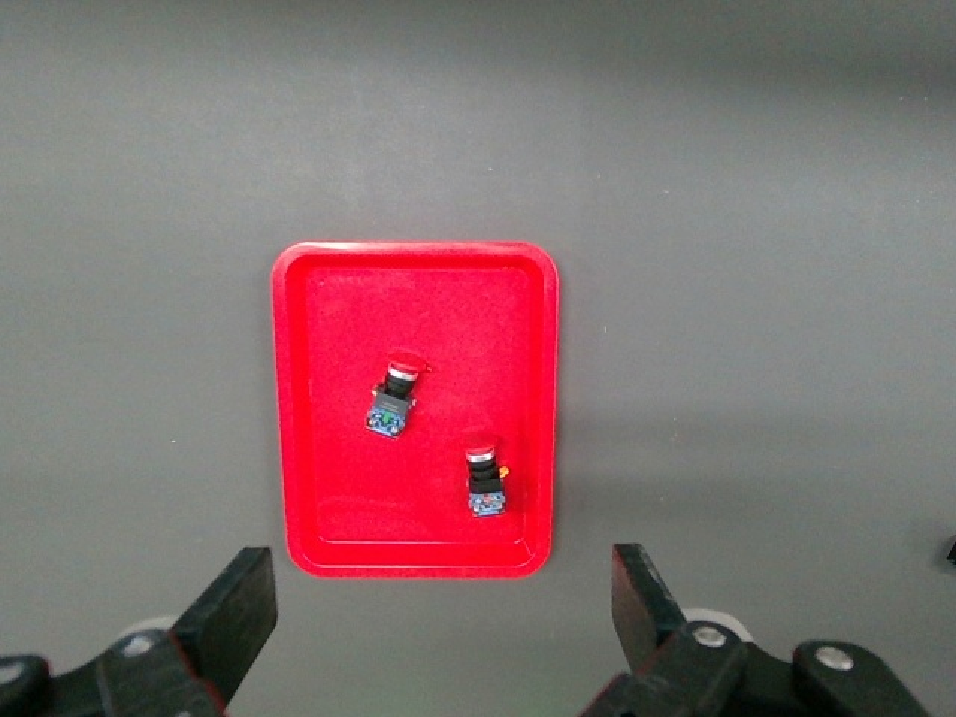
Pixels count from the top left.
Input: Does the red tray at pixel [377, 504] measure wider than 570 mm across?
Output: Nope
